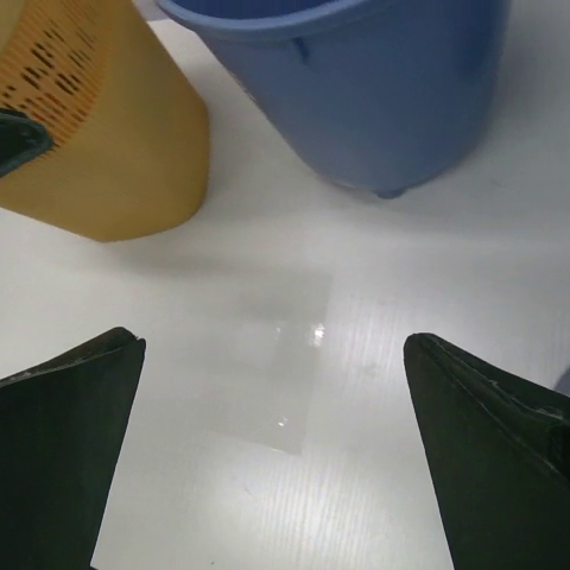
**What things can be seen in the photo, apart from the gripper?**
A yellow basket, a blue bucket-like container, a clear flat sheet and a pale surface

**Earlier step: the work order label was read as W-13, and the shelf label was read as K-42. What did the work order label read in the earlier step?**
W-13

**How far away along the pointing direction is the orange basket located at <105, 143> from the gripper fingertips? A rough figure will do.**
About 29 cm

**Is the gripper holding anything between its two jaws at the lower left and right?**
No, it isn't holding anything

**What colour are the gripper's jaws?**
Very dark green, nearly black

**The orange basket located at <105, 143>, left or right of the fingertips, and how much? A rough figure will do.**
Left 16 cm

